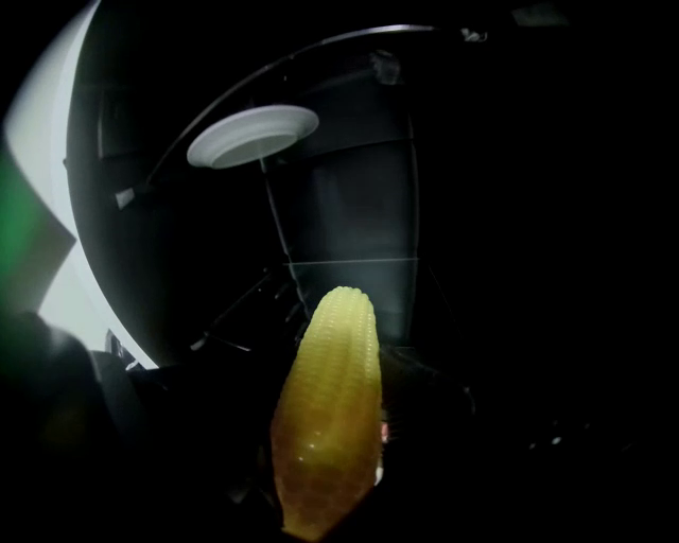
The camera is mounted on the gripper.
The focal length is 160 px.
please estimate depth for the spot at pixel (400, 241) 28.3 centimetres
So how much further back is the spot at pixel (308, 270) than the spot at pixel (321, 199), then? 7.3 centimetres
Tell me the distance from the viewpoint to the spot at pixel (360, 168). 24.5 centimetres
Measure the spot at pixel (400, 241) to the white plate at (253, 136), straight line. 27.1 centimetres
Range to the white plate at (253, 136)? 12.9 centimetres
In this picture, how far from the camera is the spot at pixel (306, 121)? 14.1 centimetres
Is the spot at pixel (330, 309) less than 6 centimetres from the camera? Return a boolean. False
